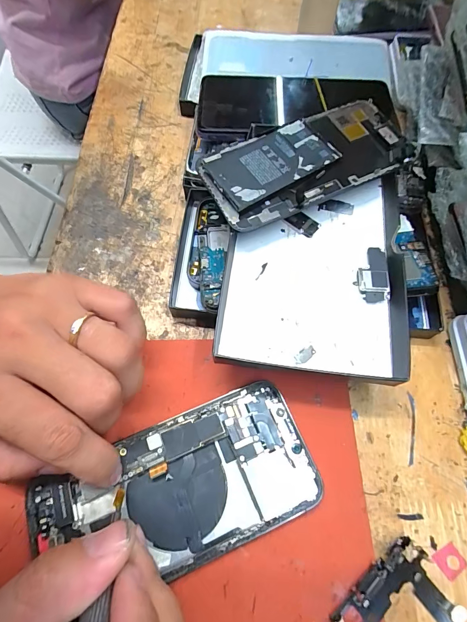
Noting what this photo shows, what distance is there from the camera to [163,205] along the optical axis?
0.869ft

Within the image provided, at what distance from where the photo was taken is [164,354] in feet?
0.695

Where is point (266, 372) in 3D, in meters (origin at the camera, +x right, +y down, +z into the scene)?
(0.021, 0.038, 0.204)

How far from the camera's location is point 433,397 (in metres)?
0.208

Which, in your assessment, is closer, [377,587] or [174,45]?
[377,587]

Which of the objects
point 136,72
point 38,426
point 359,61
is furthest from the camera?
point 136,72

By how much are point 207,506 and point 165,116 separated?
318mm

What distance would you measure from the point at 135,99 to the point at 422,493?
385mm

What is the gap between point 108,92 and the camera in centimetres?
31.4

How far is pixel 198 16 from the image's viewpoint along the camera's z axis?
1.220 ft

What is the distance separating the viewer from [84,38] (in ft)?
1.704

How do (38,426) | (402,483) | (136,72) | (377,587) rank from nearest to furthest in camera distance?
(38,426) < (377,587) < (402,483) < (136,72)

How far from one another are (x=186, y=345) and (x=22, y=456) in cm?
10.2

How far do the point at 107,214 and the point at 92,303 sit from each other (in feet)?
0.379

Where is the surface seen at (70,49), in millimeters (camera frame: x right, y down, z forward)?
(-258, -413, 519)

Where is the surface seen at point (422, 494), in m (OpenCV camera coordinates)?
(0.107, 0.104, 0.186)

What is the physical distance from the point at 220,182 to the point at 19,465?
0.189 m

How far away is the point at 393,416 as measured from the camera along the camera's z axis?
20.3cm

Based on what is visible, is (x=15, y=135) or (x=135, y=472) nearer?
(x=135, y=472)

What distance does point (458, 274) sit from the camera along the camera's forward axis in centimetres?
20.1

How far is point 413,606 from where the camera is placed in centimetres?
16.6

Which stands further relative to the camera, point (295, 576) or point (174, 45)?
point (174, 45)

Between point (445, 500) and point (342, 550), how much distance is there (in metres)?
0.066
